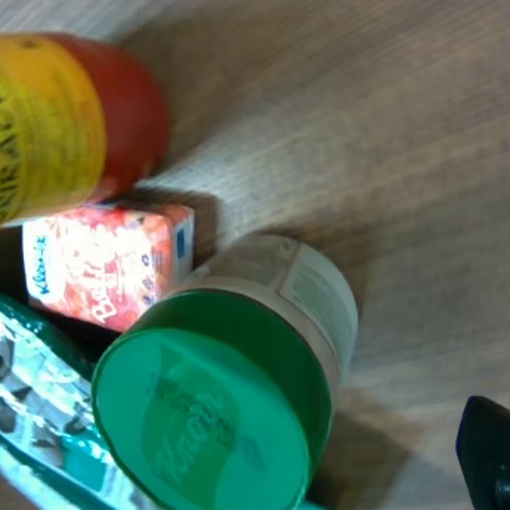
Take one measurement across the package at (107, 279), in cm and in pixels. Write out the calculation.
Physical span ≈ 5.3 cm
Edges: (107, 207), (107, 327)
Span in pixels = 327 − 207 = 120 px
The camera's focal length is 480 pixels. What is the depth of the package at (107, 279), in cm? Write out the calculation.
Distance from the camera = focal length × physical span ÷ span in pixels = 480 × 5.3 ÷ 120 = 21.2 cm
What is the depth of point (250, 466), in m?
0.125
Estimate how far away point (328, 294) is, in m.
0.160
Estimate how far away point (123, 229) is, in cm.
19.1
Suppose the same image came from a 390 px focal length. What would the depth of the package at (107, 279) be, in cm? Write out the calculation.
Distance from the camera = focal length × physical span ÷ span in pixels = 390 × 5.3 ÷ 120 = 17.2 cm
